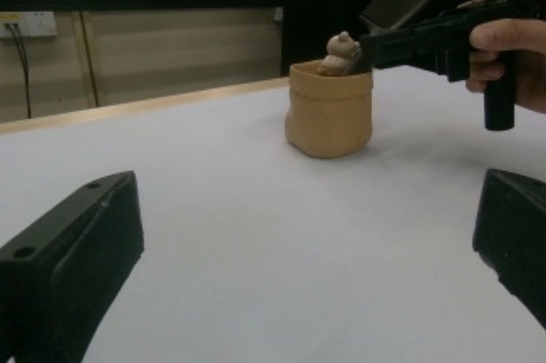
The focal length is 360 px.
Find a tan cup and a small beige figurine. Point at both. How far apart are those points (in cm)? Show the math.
Tan cup: pixel (329, 116), depth ≈ 31.7 cm
Small beige figurine: pixel (344, 47), depth ≈ 34.0 cm
Difference in the image plane ≈ 7.0 cm
Depth difference = 34.0 - 31.7 = 2.3 cm
Total distance = √(difference in the image plane² + depth difference²) = √(7.0² + 2.3²) = 7.4 cm
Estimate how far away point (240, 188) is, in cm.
29.0
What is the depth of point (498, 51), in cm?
29.2
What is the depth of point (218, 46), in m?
1.65
